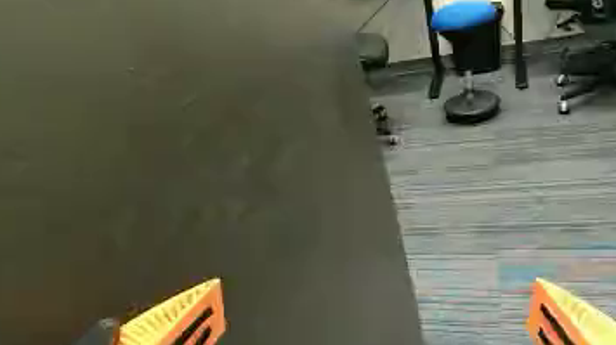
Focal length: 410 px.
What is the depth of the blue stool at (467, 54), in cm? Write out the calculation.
Real size: about 60.0 cm
Endpoints: (467, 0), (467, 123)
Apparent size = 123 - 0 = 123 px
Distance = focal length * real size / apparent size = 410 * 60.0 / 123 = 200.0 cm
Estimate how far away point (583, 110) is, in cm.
210.2
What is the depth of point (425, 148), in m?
2.143
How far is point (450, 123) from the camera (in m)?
2.315
